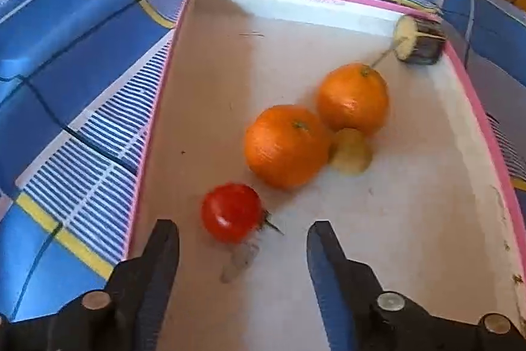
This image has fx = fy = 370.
Input: Would you mind estimating how wide the tomato at column 232, row 213 is?
Output: Approx. 26 mm.
Input: Tell me: the pink-rimmed tray at column 184, row 26 or the tomato at column 232, row 213, which is nearer the camera?
Output: The tomato.
